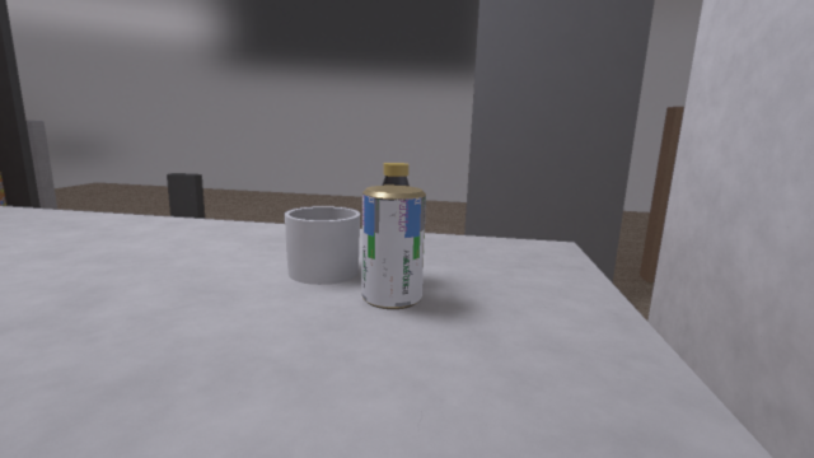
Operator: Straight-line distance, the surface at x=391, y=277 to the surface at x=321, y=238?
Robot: around 11cm
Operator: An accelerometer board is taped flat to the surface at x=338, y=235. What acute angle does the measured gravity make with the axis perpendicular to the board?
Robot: around 90 deg
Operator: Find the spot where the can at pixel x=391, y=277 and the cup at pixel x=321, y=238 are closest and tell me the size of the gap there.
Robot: around 4cm
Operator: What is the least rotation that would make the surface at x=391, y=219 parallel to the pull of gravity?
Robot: around 0 deg
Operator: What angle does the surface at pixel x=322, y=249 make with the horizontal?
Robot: around 89 deg
